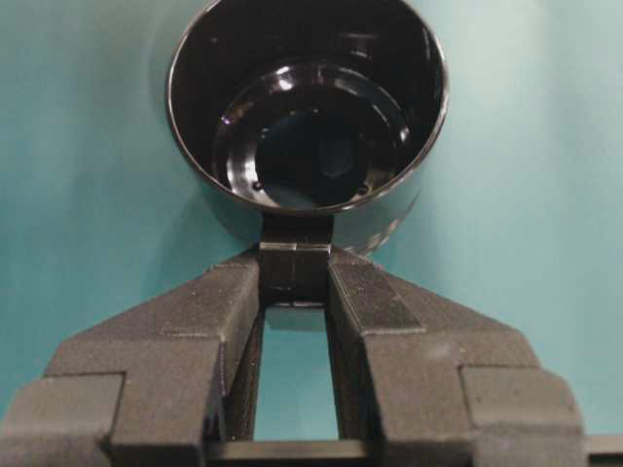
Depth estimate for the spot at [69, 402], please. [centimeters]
About 7.5 centimeters.

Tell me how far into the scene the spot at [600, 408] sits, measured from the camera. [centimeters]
About 18.8 centimeters.

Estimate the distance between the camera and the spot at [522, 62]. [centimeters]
About 22.4 centimeters.

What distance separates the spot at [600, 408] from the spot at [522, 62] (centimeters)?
About 12.1 centimeters.

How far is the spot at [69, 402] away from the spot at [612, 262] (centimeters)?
About 18.1 centimeters.

